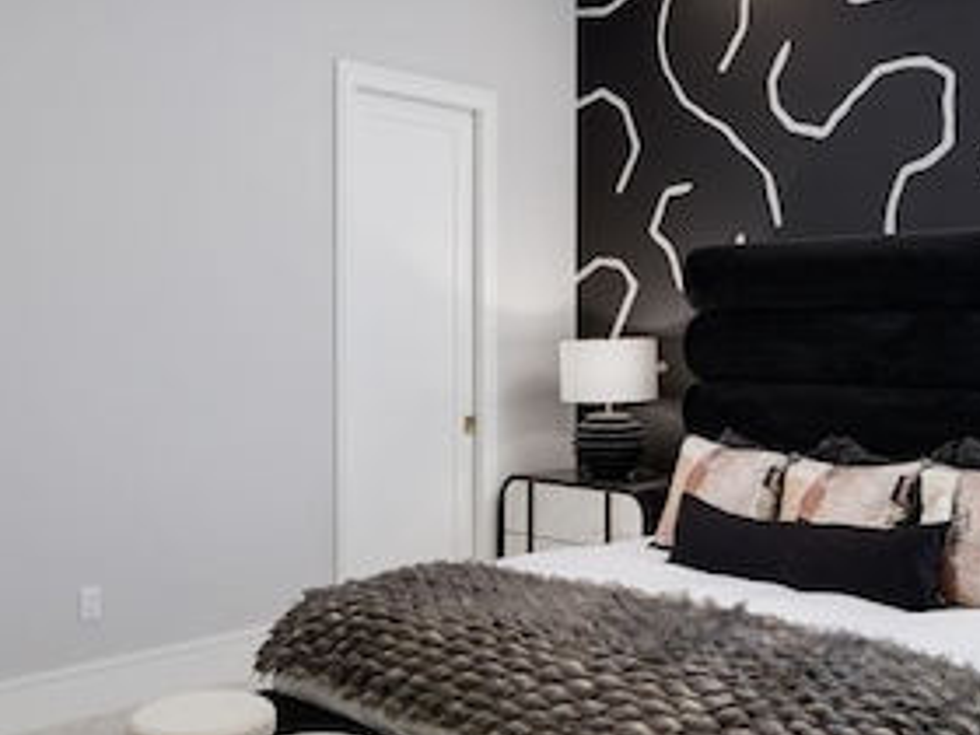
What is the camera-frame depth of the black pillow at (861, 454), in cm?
373.4
